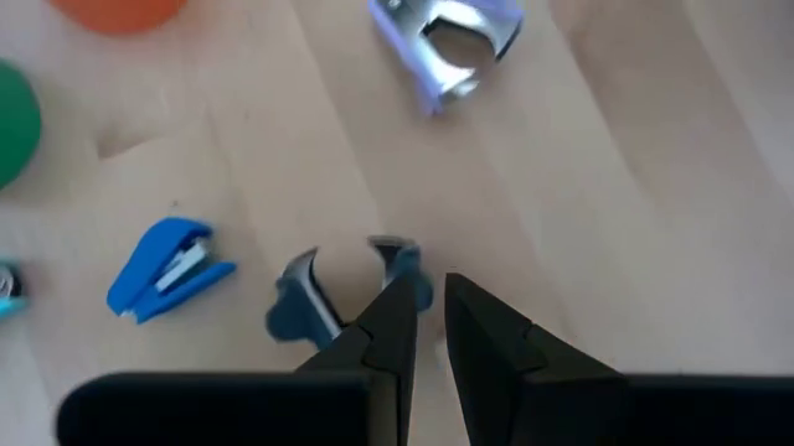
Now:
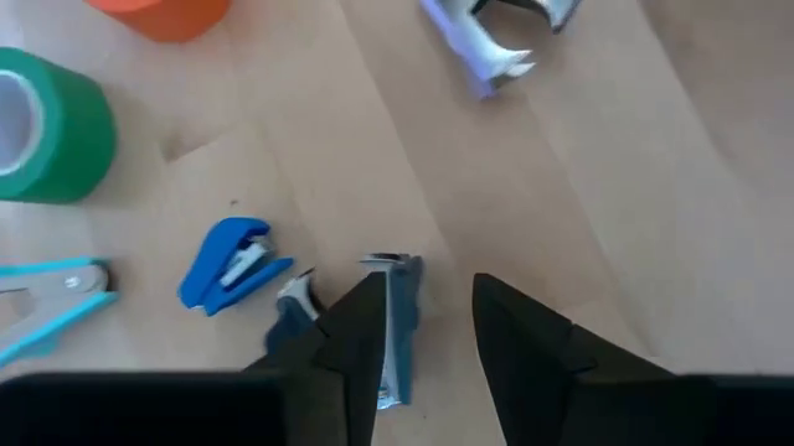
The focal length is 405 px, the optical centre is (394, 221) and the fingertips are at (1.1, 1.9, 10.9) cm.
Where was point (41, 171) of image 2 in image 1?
out of view
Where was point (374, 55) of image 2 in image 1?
[328, 66]
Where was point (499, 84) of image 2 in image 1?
[446, 102]
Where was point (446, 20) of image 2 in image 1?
[399, 39]
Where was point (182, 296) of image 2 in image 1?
[110, 302]
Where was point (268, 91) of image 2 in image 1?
[218, 92]
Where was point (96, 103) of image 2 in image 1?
[19, 90]
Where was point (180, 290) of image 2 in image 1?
[108, 295]
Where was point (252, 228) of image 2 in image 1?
[194, 229]
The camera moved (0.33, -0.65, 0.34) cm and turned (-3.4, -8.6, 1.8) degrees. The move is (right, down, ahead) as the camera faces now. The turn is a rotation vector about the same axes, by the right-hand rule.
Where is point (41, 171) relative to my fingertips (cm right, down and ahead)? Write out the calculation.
In image 1: out of view, so can't triangulate
Depth ≈ 15.4 cm
Right of the camera ≈ -13.6 cm
Down from the camera ≈ -1.9 cm
Offset = (right, down, depth) - fingertips = (-13.6, -1.9, 15.4) - (1.1, 1.9, 10.9) = (-14.7, -3.8, 4.5) cm
Would the fingertips close on that exact spot? no
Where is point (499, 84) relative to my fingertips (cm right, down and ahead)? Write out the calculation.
In image 1: (446, 102)
Lens distortion: small
Without the rotation = (446, 102) rotated by (3.4, 8.6, -1.8) degrees = (507, 69)
Parallax in y = 69 - 84 = -15 px
Pixels from centre = 69 - 221 = -152 px
Depth = (focal length · move down - pixels from centre · move ahead) / parallax = (405 · (-0.65) - (-152) · 0.34) / (-15) = (-263.25 - (-51.68)) / (-15) = -211.57 / (-15) = 14.1 cm
Right of the camera = (x - centre x) · depth / focal length = (499 - 394) · 14.1 / 405 = 3.7 cm
Down from the camera = (y - centre y) · depth / focal length = (84 - 221) · 14.1 / 405 = -4.8 cm
Offset = (right, down, depth) - fingertips = (3.7, -4.8, 14.1) - (1.1, 1.9, 10.9) = (2.6, -6.7, 3.2) cm
Would the fingertips close on that exact spot? no
